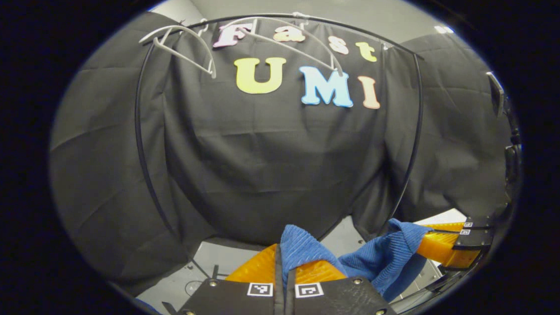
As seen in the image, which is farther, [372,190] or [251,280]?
[372,190]

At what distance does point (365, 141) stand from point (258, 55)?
86.9 cm

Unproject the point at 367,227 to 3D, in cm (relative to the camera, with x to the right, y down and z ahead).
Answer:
(82.4, 74.0, 119.5)

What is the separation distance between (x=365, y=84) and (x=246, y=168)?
3.165ft

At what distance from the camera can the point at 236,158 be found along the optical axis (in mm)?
826

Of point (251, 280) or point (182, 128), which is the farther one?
point (182, 128)

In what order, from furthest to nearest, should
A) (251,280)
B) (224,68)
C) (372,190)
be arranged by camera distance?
(372,190) → (224,68) → (251,280)

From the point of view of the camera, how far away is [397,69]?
834 mm

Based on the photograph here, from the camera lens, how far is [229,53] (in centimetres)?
69.3

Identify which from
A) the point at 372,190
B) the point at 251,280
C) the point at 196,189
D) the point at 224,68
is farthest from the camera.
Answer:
the point at 372,190

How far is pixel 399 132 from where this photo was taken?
0.91m

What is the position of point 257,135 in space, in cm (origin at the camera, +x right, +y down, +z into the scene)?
(-11.8, -13.1, 82.0)

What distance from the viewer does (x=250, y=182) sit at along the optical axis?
0.86 metres

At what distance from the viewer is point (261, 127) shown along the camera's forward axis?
2.654 feet

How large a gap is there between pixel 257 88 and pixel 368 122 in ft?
2.32

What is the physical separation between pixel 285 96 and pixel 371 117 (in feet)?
1.84

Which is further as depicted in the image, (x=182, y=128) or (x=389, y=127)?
(x=389, y=127)

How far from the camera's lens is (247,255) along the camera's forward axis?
3.011 ft

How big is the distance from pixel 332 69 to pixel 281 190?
34.97 inches

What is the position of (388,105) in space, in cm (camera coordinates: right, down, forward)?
(76.1, -42.3, 87.2)

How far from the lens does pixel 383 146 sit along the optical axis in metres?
0.93

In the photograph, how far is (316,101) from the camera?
0.82 m

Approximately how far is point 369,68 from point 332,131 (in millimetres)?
645
